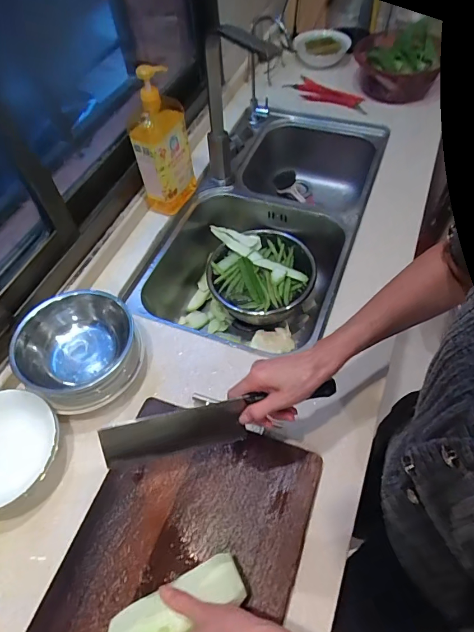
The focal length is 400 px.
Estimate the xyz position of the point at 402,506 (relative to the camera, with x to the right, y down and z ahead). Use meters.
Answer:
(0.183, 0.210, 0.445)

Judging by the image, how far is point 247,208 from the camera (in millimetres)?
1114

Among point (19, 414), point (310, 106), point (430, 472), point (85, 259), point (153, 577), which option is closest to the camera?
point (430, 472)

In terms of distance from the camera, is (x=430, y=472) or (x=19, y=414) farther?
(x=19, y=414)

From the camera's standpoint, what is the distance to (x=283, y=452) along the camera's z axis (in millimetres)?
591

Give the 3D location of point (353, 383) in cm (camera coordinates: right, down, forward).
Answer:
(19.3, 11.2, 66.8)

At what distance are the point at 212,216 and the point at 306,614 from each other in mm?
864

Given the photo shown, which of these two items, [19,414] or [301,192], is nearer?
[19,414]

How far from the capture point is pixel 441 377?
31.8 cm

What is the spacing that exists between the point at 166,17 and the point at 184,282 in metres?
0.98

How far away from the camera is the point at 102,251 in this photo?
836mm

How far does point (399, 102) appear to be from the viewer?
1209mm

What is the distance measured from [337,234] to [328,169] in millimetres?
313

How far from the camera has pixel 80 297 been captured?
69.1cm

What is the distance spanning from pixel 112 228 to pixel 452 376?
29.04 inches

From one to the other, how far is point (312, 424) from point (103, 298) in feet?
1.31

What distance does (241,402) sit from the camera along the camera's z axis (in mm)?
498

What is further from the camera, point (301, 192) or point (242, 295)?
point (301, 192)

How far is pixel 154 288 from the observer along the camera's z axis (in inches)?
38.87

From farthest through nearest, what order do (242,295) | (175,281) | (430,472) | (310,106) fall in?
(310,106), (175,281), (242,295), (430,472)

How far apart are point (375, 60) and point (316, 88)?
19.8 cm

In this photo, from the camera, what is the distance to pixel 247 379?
488mm

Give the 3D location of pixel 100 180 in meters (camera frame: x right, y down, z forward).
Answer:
(-0.299, -0.295, 0.877)
